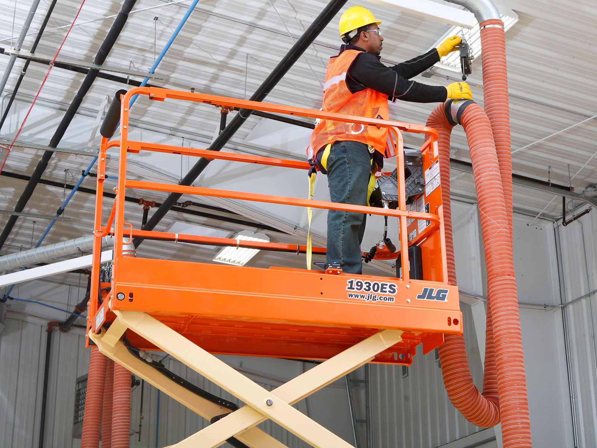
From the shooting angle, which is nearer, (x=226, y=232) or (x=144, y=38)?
(x=144, y=38)

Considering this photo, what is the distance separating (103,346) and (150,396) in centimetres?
1542

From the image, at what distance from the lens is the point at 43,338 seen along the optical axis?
19.7m

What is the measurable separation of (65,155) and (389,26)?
734 cm

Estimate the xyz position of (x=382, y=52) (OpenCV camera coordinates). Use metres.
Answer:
(1.38, -2.82, 10.79)

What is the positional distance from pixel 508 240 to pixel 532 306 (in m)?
9.08

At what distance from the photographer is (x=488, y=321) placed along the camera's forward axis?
6395 millimetres

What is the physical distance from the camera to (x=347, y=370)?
5137 mm

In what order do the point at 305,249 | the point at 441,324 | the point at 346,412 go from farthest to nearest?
the point at 346,412 → the point at 305,249 → the point at 441,324

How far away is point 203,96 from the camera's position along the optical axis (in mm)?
5410

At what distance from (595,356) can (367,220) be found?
18.4 feet

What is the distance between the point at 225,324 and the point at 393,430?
15367 mm

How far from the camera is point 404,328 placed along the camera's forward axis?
518 cm

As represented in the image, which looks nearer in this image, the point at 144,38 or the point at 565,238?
the point at 144,38

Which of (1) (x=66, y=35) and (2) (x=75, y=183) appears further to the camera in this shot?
(2) (x=75, y=183)

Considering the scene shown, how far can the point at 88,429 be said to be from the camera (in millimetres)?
12266

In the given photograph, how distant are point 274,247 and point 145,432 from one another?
48.8 ft

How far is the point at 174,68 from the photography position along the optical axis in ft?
38.6

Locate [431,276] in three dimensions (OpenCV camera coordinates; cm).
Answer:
(121, 48, 596)

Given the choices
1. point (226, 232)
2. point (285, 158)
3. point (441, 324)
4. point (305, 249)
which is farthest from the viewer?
point (226, 232)

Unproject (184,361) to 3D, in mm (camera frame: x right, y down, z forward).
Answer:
(-817, 991, 4711)

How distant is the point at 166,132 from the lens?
13.3m

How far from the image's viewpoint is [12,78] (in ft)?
39.3
